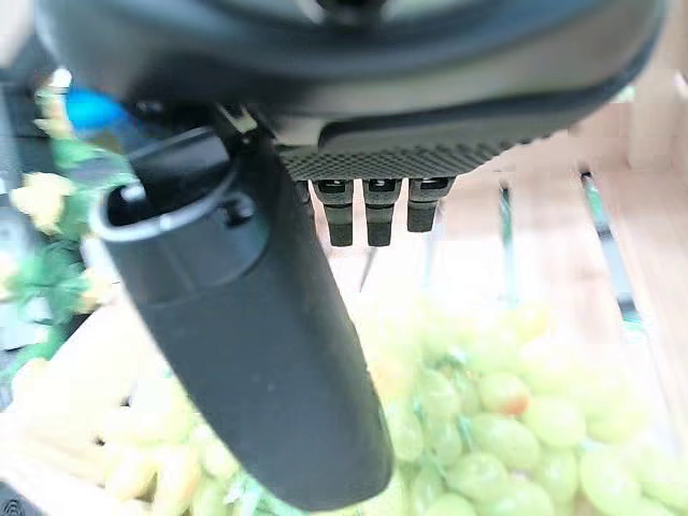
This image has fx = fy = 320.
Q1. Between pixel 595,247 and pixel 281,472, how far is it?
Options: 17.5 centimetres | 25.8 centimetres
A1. 25.8 centimetres

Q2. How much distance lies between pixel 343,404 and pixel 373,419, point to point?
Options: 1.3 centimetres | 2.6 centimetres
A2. 1.3 centimetres

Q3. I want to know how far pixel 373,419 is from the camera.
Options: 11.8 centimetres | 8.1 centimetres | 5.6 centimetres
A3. 8.1 centimetres

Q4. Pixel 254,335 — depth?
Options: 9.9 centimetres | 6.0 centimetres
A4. 6.0 centimetres

